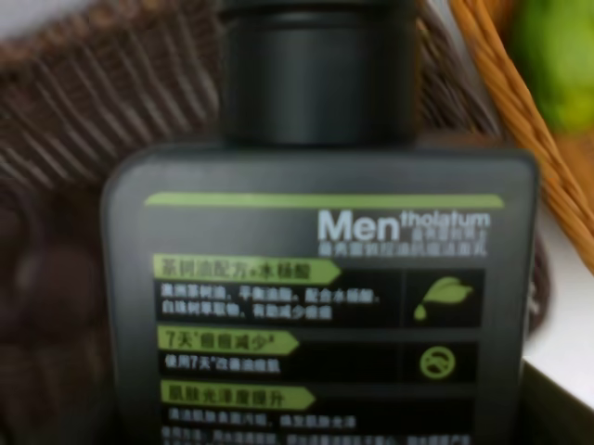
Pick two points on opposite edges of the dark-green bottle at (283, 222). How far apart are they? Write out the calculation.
Real size ≈ 5.5 cm
Edges: (104, 222), (533, 222)
Size in the image = 533 - 104 = 429 px
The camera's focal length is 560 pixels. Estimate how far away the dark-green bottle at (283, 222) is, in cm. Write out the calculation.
Distance = focal length · real size / size in the image = 560 · 5.5 / 429 = 7.2 cm
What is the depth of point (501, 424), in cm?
7.9
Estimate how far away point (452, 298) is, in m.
0.074
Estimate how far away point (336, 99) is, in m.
0.078
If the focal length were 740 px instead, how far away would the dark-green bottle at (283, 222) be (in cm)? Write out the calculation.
Distance = focal length · real size / size in the image = 740 · 5.5 / 429 = 9.5 cm
